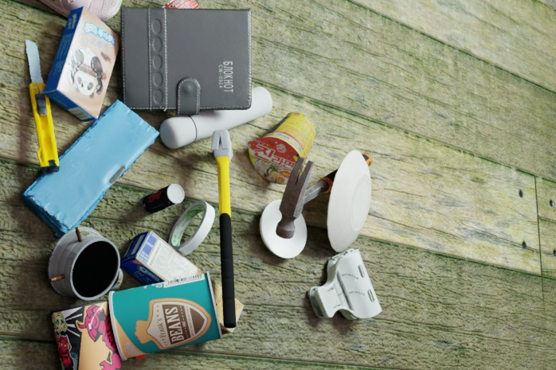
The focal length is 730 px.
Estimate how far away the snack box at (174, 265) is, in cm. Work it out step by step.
Opposite edges: (122, 256), (223, 329)
True size parallel to the image plane ≈ 19.5 cm
Apparent size = √((223 − 122)² + (329 − 256)²) = 125 px
Depth = focal length × true size ÷ apparent size = 730 × 19.5 ÷ 125 = 113.9 cm
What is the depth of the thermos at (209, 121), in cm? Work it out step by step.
Opposite edges: (159, 138), (271, 97)
True size parallel to the image plane ≈ 20.1 cm
Apparent size = √((271 − 159)² + (138 − 97)²) = 119 px
Depth = focal length × true size ÷ apparent size = 730 × 20.1 ÷ 119 = 123.3 cm
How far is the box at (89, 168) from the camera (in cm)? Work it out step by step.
Opposite edges: (142, 118), (41, 220)
True size parallel to the image plane ≈ 21.4 cm
Apparent size = √((142 − 41)² + (220 − 118)²) = 144 px
Depth = focal length × true size ÷ apparent size = 730 × 21.4 ÷ 144 = 108.5 cm
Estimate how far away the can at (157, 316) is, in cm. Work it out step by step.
Opposite edges: (111, 328), (215, 307)
True size parallel to the image plane ≈ 15.1 cm
Apparent size = √((215 − 111)² + (328 − 307)²) = 106 px
Depth = focal length × true size ÷ apparent size = 730 × 15.1 ÷ 106 = 104.0 cm
